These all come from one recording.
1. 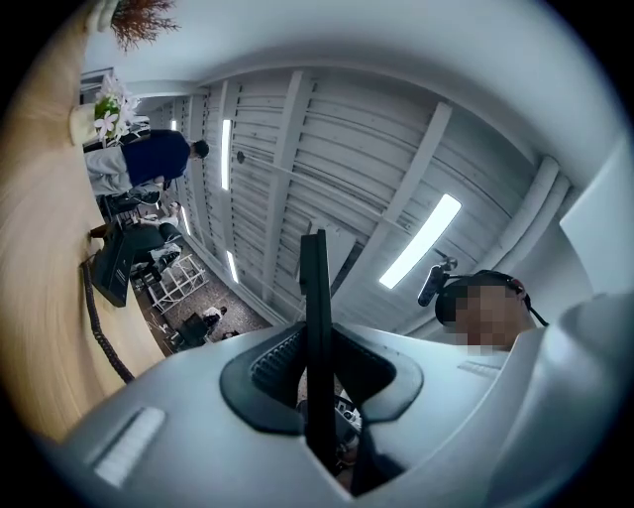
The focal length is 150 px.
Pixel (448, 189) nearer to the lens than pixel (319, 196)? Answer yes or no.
yes

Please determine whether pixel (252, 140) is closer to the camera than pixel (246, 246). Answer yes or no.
yes

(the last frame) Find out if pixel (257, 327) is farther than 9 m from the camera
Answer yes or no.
no

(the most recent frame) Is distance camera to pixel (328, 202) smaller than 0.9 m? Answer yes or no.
no

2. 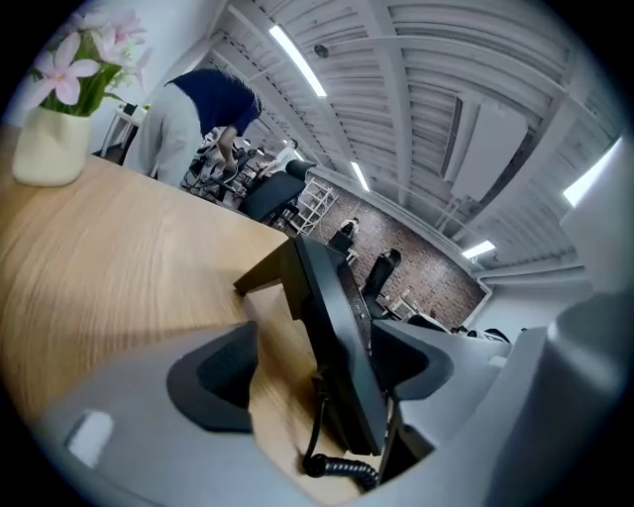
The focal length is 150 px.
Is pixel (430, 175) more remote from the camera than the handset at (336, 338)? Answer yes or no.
yes

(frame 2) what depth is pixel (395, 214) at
I'd say 3.99 m.

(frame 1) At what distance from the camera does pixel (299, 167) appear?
Estimated at 2.21 m.

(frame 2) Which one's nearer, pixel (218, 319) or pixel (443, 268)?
That's pixel (218, 319).

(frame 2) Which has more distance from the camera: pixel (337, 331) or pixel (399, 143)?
That's pixel (399, 143).

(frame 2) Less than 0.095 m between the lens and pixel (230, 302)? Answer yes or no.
no

